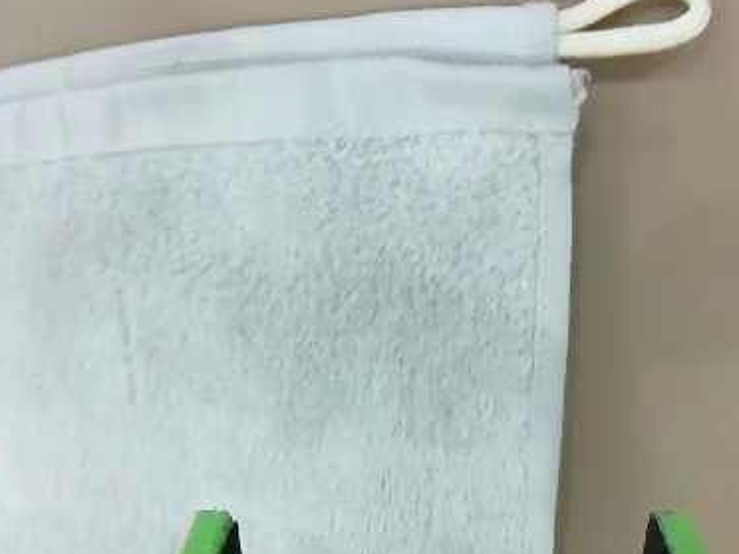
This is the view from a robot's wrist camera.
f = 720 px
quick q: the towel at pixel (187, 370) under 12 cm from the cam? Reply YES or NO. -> NO
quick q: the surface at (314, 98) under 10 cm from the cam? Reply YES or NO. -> NO
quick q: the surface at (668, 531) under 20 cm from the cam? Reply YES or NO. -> YES
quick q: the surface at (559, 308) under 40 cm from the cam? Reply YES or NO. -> YES
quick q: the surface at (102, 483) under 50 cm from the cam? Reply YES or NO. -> YES
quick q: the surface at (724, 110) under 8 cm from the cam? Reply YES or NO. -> NO
